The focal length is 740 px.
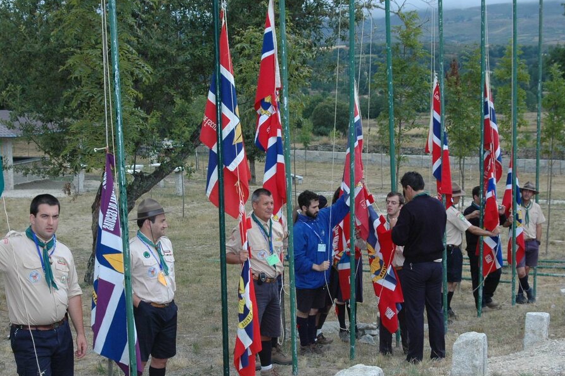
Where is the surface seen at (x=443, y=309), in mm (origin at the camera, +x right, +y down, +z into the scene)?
(2242, 1692, 10334)

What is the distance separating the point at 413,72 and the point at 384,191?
696 inches

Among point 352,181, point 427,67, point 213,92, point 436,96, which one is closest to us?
point 213,92

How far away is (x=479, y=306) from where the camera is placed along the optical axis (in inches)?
433

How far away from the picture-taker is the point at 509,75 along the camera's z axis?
64.5ft

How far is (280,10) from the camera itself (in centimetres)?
750

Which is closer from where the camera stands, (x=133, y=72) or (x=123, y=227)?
(x=123, y=227)

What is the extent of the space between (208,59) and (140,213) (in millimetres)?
6689

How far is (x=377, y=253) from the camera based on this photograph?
8.92 metres

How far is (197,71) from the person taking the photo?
12.9m

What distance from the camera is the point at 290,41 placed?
11756mm

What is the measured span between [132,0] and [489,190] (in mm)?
5819

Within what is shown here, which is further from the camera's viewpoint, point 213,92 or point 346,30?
point 346,30

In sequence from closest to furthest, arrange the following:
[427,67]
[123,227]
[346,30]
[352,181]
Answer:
[123,227] → [352,181] → [346,30] → [427,67]

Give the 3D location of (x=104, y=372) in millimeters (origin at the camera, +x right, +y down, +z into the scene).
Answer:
(-2020, 2088, 8359)

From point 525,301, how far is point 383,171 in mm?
31026

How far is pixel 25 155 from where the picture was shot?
46.1m

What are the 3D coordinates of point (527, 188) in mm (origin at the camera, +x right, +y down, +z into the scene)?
(3902, 1, 11857)

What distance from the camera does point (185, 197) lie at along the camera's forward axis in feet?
100.0

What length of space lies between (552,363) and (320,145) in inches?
1769

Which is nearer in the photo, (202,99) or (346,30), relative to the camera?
(346,30)

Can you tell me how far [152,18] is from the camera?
40.5ft

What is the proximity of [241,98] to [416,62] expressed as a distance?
17.7ft
